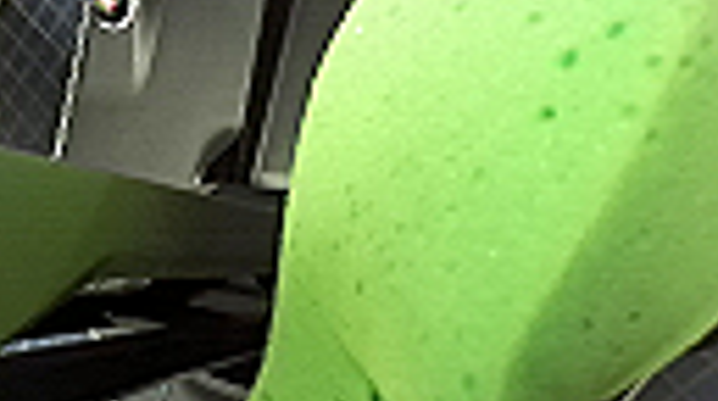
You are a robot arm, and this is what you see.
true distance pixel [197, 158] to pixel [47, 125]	0.64 meters
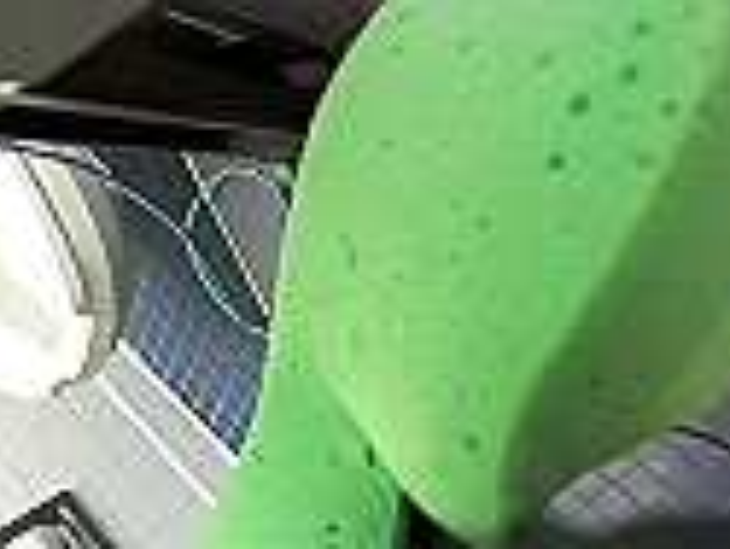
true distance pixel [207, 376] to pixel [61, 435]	0.29 meters
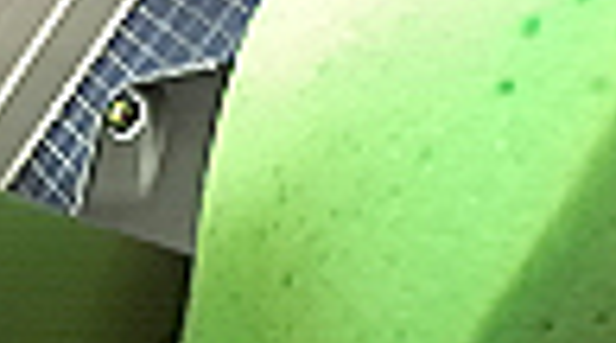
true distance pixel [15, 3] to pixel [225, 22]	0.37 meters
